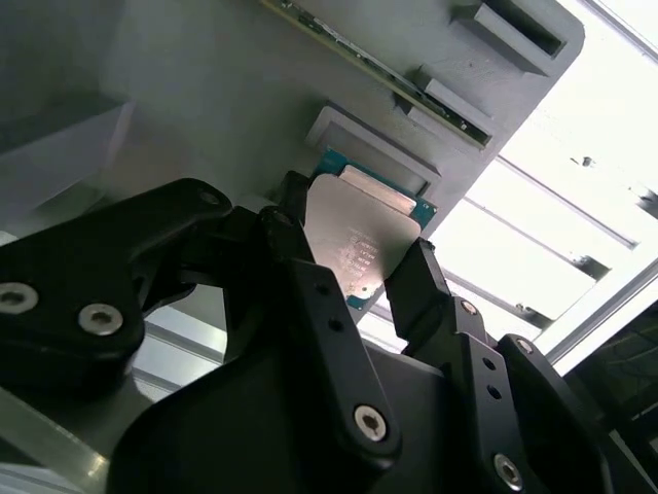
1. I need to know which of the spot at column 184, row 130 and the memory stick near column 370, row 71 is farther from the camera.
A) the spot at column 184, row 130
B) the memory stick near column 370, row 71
A)
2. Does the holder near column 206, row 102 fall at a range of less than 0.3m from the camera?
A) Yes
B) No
A)
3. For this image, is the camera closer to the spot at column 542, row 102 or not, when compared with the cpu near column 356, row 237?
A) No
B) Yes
A)
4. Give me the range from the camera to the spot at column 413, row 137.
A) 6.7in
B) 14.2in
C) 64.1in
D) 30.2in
A)
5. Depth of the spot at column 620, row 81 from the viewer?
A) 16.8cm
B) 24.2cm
A)
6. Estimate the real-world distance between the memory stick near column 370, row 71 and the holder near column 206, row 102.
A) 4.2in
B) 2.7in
B)
